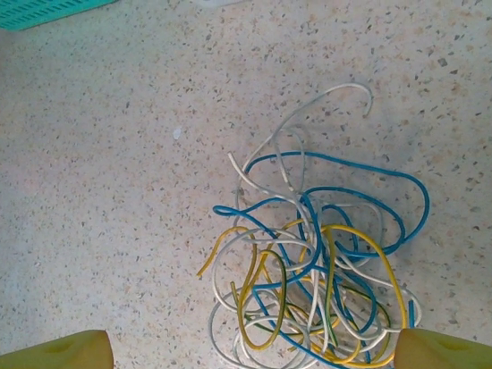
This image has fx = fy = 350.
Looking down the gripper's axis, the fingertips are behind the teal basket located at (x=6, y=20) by 33.4 cm.
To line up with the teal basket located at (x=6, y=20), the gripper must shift left.
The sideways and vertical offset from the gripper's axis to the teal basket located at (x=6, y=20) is 24.6 cm left and 9.7 cm up.
